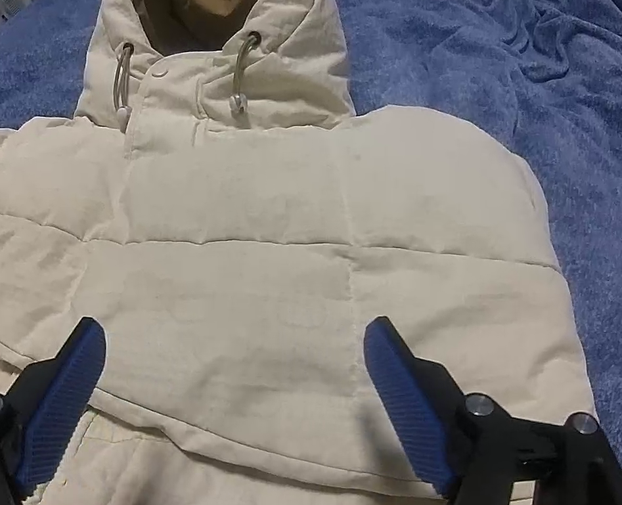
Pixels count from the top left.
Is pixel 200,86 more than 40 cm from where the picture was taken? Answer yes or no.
No.
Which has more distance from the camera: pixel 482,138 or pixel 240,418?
pixel 482,138
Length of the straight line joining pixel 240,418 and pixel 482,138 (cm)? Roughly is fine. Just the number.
26
